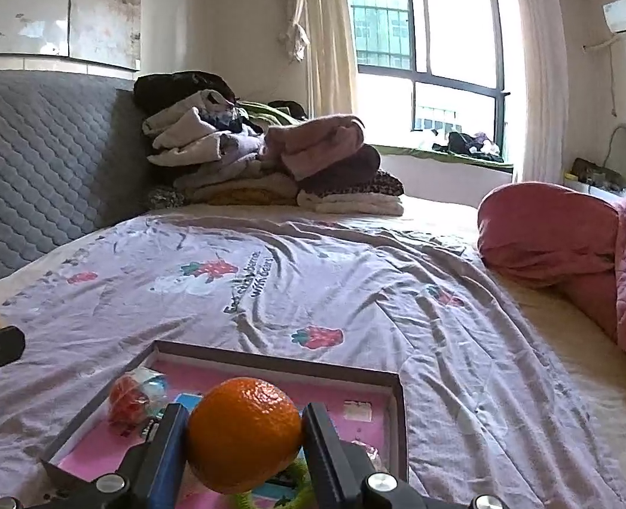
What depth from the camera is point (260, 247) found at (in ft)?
2.72

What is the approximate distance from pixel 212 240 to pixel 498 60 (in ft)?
11.71

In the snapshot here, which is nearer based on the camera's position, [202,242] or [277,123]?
[202,242]

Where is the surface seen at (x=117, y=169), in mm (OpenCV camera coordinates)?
(-698, -340, 1195)

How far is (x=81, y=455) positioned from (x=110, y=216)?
1.07 m

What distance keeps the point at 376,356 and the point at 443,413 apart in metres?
0.13

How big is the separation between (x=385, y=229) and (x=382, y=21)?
303.5cm

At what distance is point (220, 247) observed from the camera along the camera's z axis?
81.7cm

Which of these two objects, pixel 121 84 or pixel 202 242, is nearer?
pixel 202 242

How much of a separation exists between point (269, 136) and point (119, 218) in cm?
62.4

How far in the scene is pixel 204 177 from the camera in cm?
135.7

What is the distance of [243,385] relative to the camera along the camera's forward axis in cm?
10.7

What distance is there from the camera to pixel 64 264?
70.6 centimetres

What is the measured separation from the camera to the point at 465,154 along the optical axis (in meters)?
2.84

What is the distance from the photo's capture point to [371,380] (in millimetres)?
394

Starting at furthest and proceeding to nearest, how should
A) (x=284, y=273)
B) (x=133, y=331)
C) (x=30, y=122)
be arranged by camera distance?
1. (x=30, y=122)
2. (x=284, y=273)
3. (x=133, y=331)

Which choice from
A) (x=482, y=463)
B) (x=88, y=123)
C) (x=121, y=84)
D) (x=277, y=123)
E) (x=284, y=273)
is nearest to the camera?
(x=482, y=463)

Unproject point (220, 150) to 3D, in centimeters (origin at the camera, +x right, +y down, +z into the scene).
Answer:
(-33.2, -40.0, 131.8)

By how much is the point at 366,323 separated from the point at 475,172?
2639mm

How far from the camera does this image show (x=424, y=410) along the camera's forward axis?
374 millimetres

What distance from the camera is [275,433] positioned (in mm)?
97

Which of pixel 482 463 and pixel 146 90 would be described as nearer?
pixel 482 463

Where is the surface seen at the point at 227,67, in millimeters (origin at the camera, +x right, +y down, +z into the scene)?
(-606, -1531, 2630)
